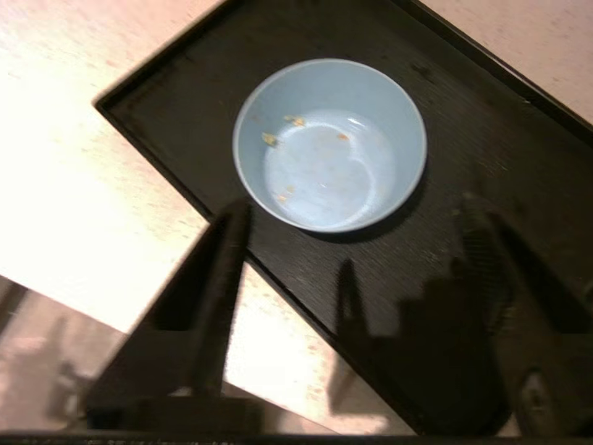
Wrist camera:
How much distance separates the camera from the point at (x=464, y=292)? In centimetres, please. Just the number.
26.5

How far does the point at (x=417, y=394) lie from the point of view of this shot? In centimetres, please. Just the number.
24.9

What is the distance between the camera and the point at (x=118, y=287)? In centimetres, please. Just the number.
28.6

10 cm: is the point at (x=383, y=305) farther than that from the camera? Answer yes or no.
yes

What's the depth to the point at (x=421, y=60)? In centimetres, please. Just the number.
32.5

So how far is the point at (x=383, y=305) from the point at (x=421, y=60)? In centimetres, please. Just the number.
20.5

